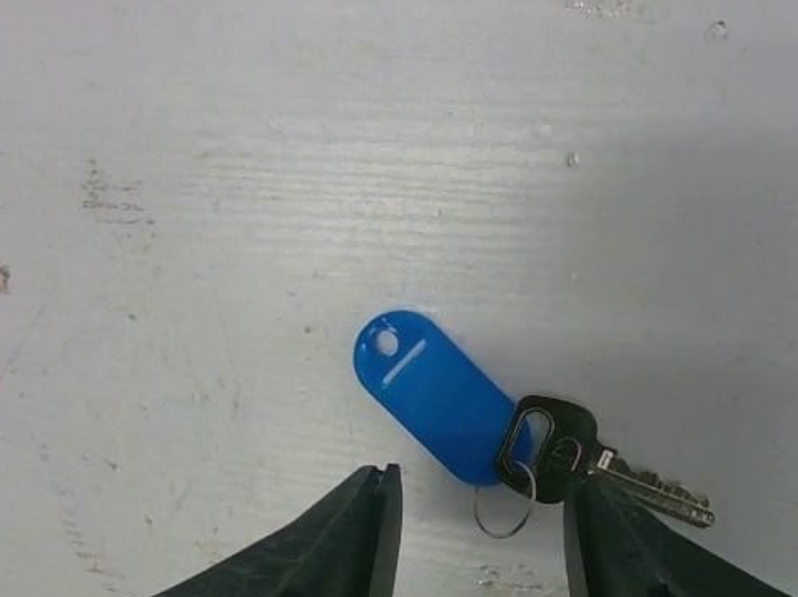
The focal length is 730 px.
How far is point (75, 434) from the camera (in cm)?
18.4
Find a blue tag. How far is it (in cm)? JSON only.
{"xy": [418, 374], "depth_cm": 16.7}
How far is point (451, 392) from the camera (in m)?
0.167
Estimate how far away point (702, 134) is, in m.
0.151
